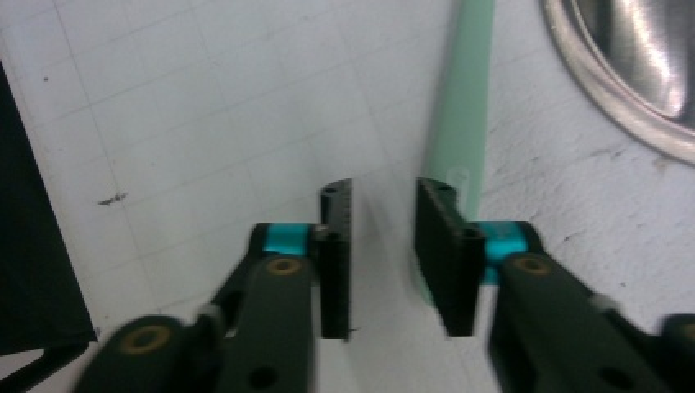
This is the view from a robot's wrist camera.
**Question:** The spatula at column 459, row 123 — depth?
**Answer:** Its depth is about 0.122 m.

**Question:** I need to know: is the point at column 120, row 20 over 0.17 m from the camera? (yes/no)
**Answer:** no

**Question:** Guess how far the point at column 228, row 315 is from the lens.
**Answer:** The point at column 228, row 315 sits about 0.064 m away.

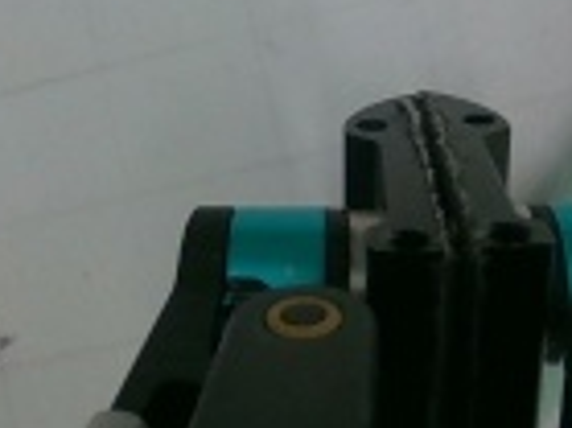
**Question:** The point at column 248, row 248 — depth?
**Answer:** Its depth is about 0.076 m.

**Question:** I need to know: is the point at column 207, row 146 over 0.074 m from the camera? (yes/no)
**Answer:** yes

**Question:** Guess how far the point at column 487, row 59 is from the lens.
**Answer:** The point at column 487, row 59 sits about 0.124 m away.

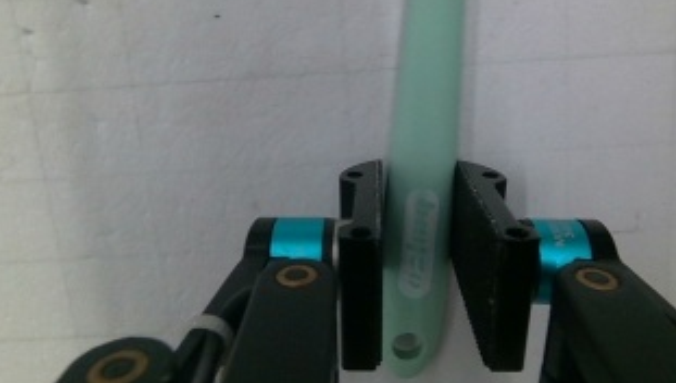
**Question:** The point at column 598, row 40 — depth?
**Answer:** Its depth is about 0.096 m.

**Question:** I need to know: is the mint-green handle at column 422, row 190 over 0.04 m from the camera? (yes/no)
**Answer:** yes

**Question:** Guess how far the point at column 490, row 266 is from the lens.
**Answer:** The point at column 490, row 266 sits about 0.072 m away.

